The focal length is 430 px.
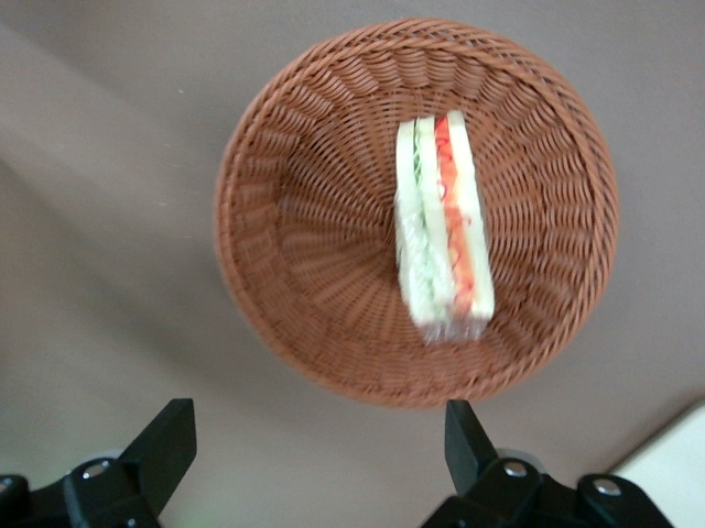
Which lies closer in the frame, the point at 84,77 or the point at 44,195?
the point at 84,77

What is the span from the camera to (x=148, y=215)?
1.291 feet

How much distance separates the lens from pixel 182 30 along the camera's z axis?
1.101 ft

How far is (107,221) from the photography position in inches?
15.79

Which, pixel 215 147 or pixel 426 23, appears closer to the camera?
pixel 426 23

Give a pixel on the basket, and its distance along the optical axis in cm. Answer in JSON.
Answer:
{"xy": [288, 220], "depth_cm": 36.7}

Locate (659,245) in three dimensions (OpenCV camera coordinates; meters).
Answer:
(0.247, -0.020, 0.345)

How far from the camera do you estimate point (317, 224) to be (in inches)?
14.30

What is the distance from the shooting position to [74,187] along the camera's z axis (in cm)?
39.3

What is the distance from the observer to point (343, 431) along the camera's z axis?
450mm

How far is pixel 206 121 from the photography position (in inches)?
14.08

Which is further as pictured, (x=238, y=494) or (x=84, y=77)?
(x=238, y=494)

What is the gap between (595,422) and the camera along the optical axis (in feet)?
1.338

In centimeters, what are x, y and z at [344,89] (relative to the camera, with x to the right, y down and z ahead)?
(-0.8, -13.3, 31.5)

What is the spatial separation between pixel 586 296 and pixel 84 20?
44.6 centimetres

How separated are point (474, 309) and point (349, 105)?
0.609 feet

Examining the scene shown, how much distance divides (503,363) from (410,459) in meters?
0.175

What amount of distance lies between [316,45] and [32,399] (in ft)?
1.652
